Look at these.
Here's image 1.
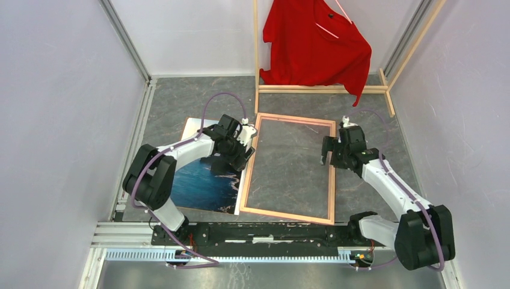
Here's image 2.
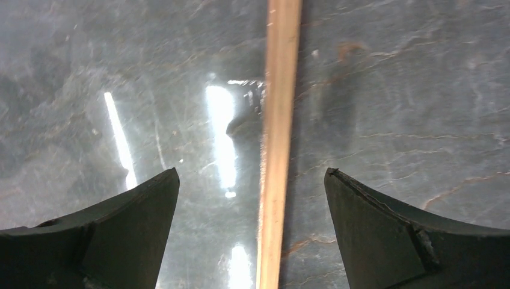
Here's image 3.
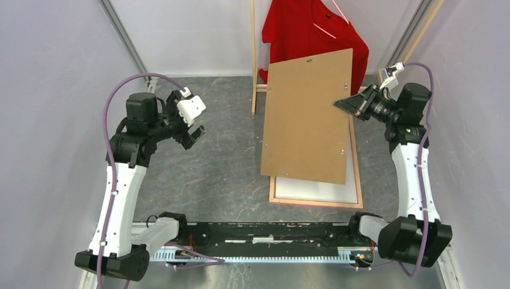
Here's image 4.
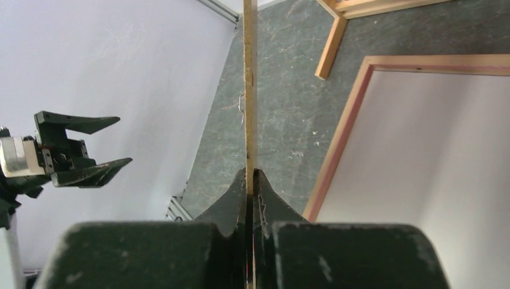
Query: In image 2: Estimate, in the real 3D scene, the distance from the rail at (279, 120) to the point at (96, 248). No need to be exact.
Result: 132 millimeters.
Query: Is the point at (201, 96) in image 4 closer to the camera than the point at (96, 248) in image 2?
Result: No.
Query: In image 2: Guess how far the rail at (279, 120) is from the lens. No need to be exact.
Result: 180 millimeters.
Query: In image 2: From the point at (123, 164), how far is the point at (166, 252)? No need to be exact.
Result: 95 millimeters.
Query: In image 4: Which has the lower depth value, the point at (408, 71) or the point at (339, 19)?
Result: The point at (408, 71).
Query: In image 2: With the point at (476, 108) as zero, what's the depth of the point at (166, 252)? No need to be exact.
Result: 74 millimeters.
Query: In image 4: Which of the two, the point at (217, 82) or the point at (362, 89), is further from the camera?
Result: The point at (217, 82).
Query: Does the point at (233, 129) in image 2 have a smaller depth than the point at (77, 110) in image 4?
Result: Yes.
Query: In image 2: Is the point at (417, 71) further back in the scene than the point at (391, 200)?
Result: Yes.
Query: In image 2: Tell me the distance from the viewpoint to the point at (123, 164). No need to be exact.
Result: 226 millimeters.
